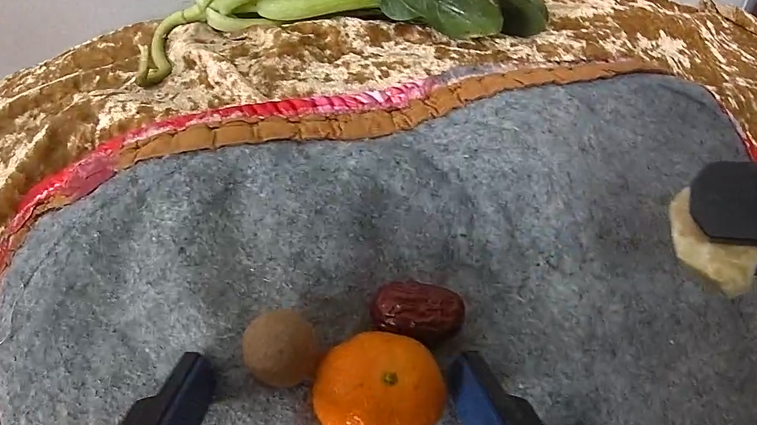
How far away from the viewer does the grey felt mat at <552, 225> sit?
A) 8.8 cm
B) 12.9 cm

B) 12.9 cm

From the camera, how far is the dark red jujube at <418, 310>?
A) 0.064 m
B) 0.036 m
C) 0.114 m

C) 0.114 m

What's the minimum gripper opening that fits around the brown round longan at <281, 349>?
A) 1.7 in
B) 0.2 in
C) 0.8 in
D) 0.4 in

C) 0.8 in

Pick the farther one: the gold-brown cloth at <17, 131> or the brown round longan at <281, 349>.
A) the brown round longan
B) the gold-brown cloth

B) the gold-brown cloth

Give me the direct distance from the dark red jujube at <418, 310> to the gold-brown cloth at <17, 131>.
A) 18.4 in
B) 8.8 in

B) 8.8 in

